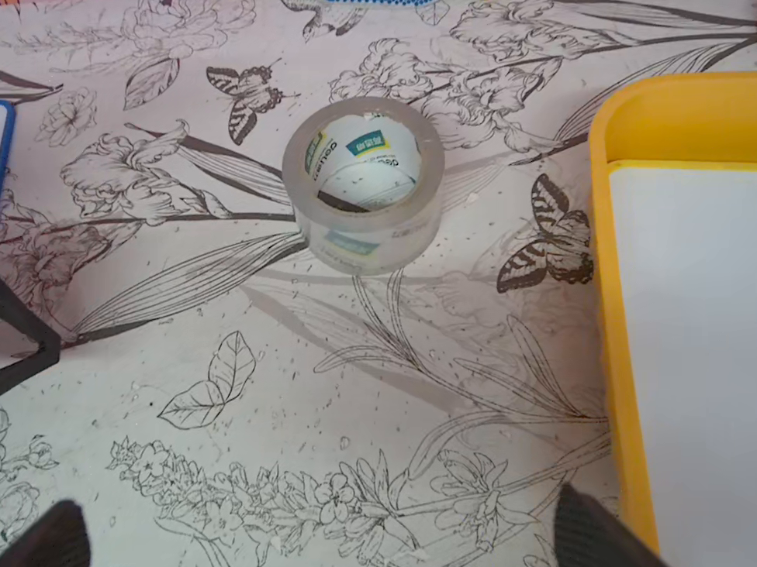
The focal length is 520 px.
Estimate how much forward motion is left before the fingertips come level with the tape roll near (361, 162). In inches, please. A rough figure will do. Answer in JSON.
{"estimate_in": 12}

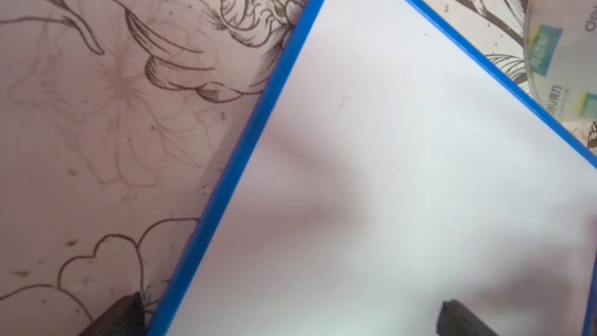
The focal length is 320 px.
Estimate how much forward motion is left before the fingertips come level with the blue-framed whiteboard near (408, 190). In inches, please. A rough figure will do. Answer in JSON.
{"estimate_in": 2}

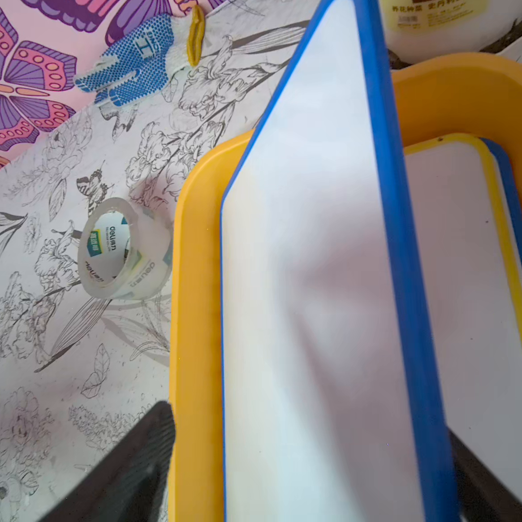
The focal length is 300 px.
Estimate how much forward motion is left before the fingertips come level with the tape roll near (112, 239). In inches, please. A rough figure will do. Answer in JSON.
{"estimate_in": 11}

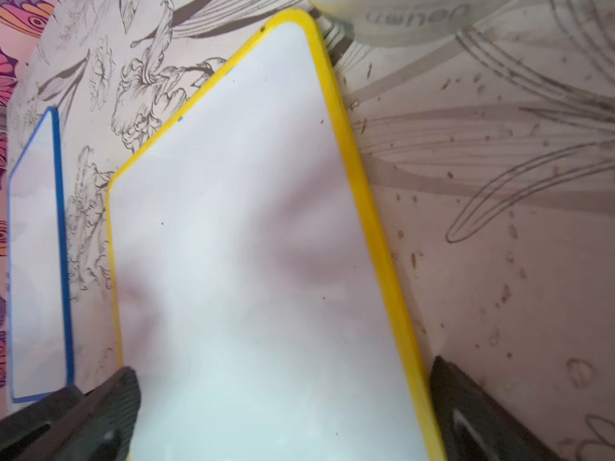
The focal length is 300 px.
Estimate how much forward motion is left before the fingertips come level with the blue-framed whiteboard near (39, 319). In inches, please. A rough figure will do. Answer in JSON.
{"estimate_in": 8}

